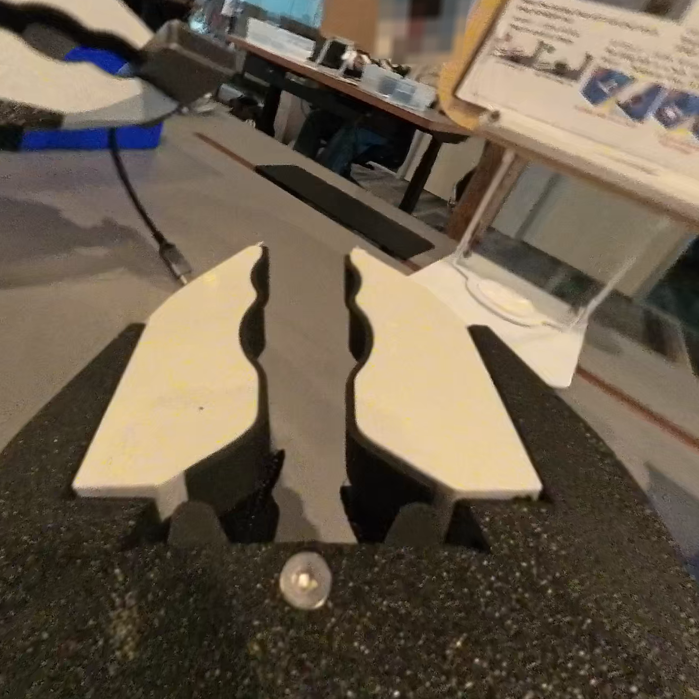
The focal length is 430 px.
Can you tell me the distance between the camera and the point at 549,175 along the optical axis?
335.8 cm

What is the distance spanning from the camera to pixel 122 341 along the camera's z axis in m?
0.085

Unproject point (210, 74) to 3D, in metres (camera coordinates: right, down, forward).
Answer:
(-0.060, -0.119, 0.163)

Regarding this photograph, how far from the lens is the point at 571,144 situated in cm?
36.3

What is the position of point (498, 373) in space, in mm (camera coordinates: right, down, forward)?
(28, 3, 86)

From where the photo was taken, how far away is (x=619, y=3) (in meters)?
0.346

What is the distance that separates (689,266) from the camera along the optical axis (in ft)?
10.865

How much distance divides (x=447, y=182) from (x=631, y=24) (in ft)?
12.244

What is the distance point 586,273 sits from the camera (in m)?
3.569

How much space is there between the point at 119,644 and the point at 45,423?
39mm

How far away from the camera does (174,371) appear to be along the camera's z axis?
8.0 cm

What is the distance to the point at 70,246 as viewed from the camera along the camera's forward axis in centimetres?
27.2

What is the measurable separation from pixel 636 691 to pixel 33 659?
0.059 metres

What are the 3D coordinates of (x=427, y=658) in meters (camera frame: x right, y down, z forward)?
(0.007, 0.030, 0.049)

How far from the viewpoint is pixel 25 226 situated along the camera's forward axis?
10.65 inches
